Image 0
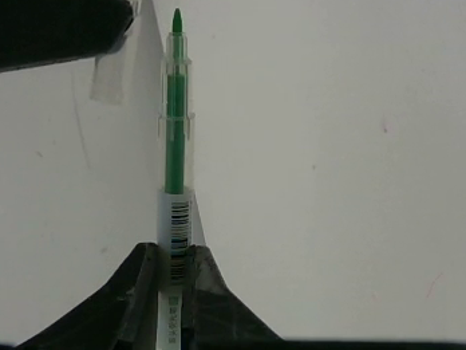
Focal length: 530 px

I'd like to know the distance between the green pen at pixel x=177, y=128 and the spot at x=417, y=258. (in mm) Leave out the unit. 205
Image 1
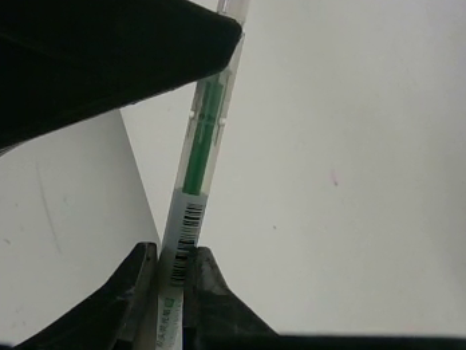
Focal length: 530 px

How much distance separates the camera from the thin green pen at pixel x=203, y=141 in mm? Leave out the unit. 139
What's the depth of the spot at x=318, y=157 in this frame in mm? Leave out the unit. 318
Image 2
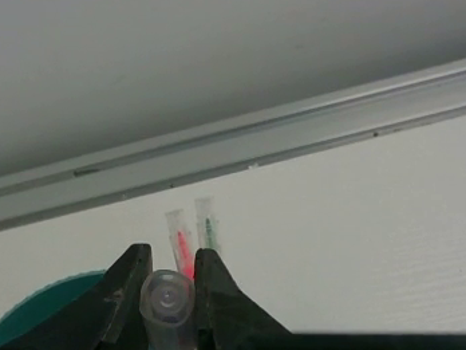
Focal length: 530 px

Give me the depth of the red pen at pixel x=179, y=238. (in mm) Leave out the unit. 341
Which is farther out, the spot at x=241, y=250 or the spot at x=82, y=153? spot at x=82, y=153
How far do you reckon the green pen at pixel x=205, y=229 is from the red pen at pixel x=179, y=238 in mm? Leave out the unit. 18
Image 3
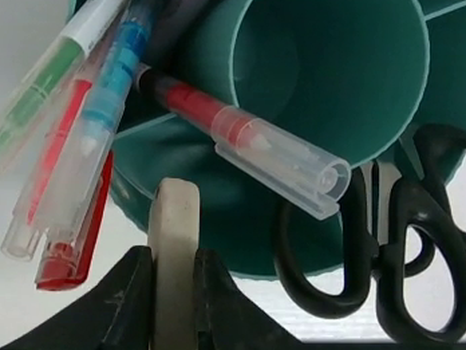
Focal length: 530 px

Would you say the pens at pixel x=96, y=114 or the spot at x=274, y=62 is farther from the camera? spot at x=274, y=62
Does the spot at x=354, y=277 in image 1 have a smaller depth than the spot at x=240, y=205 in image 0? yes
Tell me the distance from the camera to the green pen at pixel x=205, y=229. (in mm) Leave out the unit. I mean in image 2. 342
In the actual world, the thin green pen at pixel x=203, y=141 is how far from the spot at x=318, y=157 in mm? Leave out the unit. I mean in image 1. 188
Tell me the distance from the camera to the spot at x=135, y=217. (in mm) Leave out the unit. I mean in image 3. 172
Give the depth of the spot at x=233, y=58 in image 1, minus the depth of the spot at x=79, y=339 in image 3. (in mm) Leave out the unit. 57
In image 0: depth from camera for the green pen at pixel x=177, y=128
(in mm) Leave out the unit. 133
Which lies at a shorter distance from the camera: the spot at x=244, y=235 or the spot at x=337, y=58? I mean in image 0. spot at x=337, y=58
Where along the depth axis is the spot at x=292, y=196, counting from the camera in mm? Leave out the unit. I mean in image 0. 437
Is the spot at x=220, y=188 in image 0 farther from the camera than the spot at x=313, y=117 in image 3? yes
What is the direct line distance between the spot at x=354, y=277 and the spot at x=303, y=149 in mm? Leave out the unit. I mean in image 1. 85
